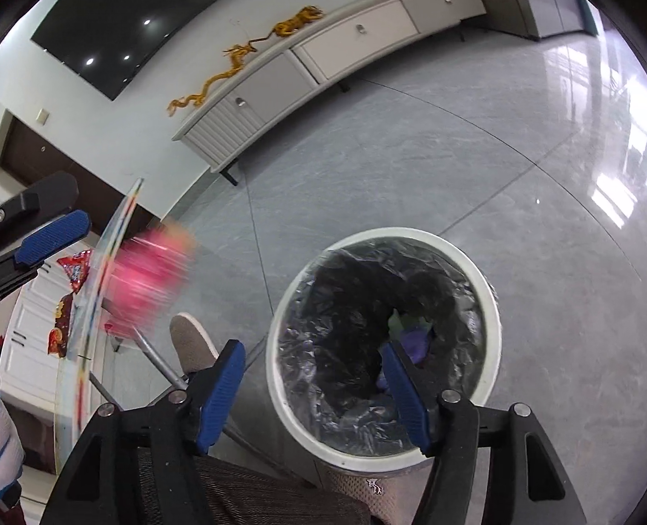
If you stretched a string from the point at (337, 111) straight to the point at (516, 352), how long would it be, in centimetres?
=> 112.5
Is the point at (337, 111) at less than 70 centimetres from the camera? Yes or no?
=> no
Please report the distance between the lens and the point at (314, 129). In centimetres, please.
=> 106.4
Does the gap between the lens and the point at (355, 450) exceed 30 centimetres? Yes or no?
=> no
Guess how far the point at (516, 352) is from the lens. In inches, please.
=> 13.7
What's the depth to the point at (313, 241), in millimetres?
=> 734
